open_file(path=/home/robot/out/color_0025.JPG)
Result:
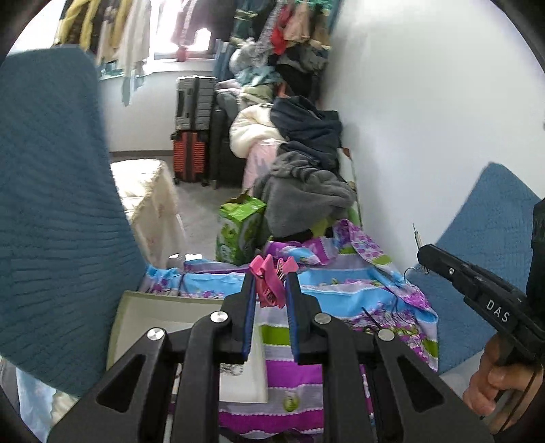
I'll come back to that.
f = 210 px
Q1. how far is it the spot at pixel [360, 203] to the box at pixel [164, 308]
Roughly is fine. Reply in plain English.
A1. distance from the spot at pixel [360, 203] to the box at pixel [164, 308] is roughly 911 mm

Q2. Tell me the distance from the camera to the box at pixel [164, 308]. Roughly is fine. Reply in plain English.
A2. In this image, the depth of the box at pixel [164, 308] is roughly 338 mm.

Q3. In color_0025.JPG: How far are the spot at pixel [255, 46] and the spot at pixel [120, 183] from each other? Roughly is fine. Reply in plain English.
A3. The estimated distance from the spot at pixel [120, 183] to the spot at pixel [255, 46] is 1193 mm.

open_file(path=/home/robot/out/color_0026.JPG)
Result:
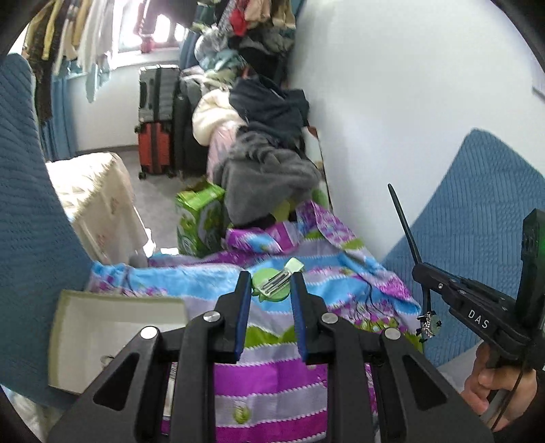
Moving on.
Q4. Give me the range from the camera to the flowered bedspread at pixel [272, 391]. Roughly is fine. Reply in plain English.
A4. Along the camera's viewing axis, the flowered bedspread at pixel [272, 391] is 260 mm out.

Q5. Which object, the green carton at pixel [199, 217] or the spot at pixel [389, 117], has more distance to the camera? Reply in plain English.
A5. From the camera's viewpoint, the farther of the green carton at pixel [199, 217] and the spot at pixel [389, 117] is the green carton at pixel [199, 217].

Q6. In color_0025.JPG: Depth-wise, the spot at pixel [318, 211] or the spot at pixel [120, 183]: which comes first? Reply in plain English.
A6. Of the two, the spot at pixel [318, 211] and the spot at pixel [120, 183], the one nearest the camera is the spot at pixel [120, 183].

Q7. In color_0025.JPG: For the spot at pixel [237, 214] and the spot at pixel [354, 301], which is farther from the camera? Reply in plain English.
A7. Depth comparison of the spot at pixel [237, 214] and the spot at pixel [354, 301]: the farther is the spot at pixel [237, 214].

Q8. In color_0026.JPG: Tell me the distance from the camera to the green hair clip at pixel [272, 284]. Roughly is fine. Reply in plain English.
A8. The range from the camera to the green hair clip at pixel [272, 284] is 122 mm.

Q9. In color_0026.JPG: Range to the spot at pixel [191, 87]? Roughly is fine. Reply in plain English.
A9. The camera is separated from the spot at pixel [191, 87] by 1067 mm.

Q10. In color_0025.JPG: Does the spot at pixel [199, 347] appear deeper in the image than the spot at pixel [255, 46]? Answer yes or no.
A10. no

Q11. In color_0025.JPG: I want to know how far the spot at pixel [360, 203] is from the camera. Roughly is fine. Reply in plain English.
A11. Relative to the camera, the spot at pixel [360, 203] sits at a depth of 939 mm.

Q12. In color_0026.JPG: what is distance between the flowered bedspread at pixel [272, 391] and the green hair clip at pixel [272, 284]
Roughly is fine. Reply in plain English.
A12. The distance from the flowered bedspread at pixel [272, 391] to the green hair clip at pixel [272, 284] is 271 mm.

